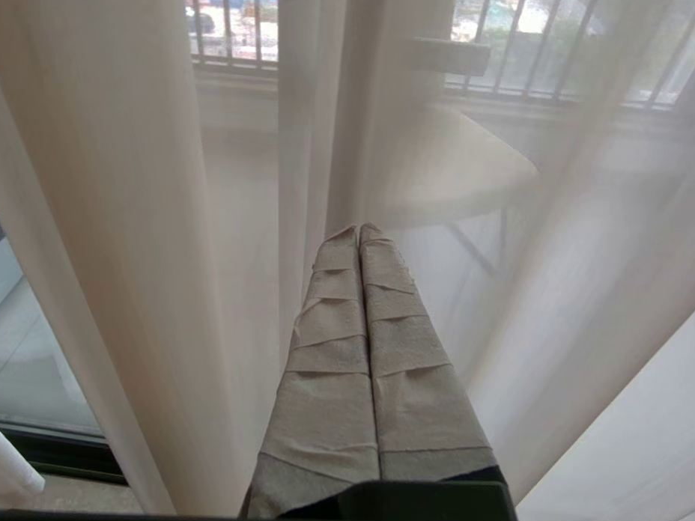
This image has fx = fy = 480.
<question>Farther one, point (79, 479) or point (13, 340)? Tell me briefly.</question>
<answer>Of point (79, 479) and point (13, 340), the one farther from the camera is point (13, 340).</answer>
<question>Is point (83, 489) at less than 0.49 meters from the camera?</question>
<answer>No</answer>
<question>Depth estimate for point (66, 446), please. Tell me briefly.</question>
<answer>In this image, the depth of point (66, 446) is roughly 1.007 meters.</answer>
